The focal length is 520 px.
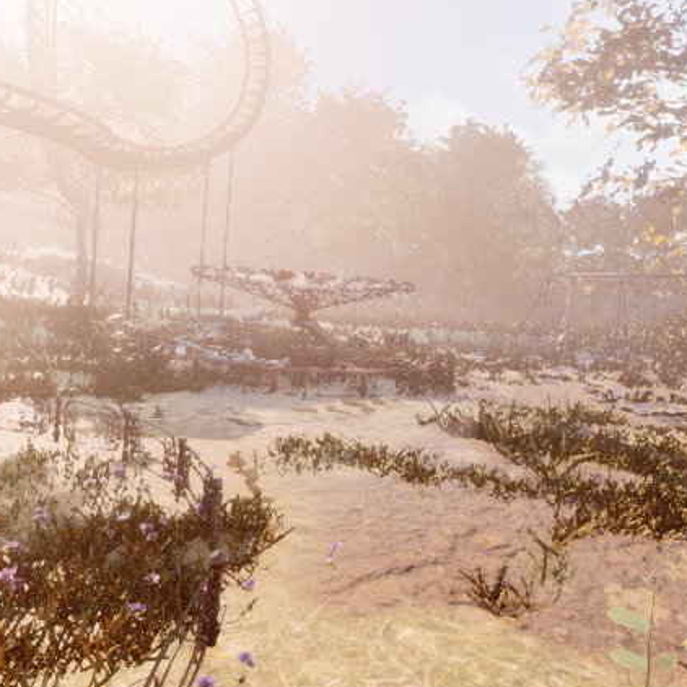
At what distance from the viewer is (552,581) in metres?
6.96

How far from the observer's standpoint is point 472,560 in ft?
24.3

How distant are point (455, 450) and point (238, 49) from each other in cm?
8121

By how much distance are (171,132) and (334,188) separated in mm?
23900

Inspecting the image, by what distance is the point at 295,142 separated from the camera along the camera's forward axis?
257 ft

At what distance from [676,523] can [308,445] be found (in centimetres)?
694

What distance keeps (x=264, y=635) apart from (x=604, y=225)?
75310 millimetres

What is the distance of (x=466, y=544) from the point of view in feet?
25.7

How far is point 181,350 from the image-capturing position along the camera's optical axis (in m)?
20.1

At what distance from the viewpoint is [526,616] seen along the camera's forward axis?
6.20 metres

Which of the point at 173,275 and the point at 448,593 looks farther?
the point at 173,275

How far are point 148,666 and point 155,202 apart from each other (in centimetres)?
4076

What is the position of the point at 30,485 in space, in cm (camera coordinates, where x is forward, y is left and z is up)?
(933, 529, -238)

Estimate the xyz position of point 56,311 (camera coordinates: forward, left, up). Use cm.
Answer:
(2760, 1473, 174)

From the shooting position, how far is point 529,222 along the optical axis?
71475 millimetres

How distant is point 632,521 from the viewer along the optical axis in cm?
816

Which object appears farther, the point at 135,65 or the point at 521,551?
the point at 135,65

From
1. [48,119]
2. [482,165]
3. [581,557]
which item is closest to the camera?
[581,557]

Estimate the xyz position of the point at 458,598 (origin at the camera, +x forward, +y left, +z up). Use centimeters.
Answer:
(649, -141, -307)

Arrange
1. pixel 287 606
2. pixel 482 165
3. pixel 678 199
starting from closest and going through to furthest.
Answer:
pixel 287 606, pixel 678 199, pixel 482 165

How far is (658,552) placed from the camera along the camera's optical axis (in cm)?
794

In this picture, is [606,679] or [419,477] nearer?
[606,679]

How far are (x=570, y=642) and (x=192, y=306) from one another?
46.9 meters
